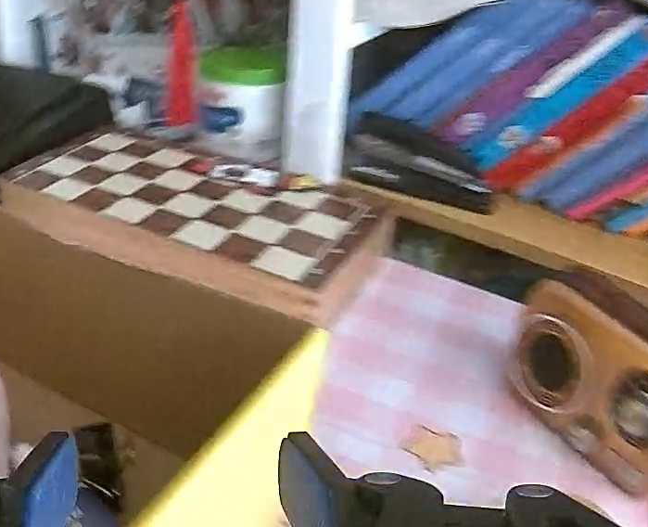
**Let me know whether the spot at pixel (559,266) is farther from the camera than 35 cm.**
Yep

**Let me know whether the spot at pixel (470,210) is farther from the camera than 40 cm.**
Yep

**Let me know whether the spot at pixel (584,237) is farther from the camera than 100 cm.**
Nope

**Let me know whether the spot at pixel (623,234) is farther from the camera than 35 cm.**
Yep

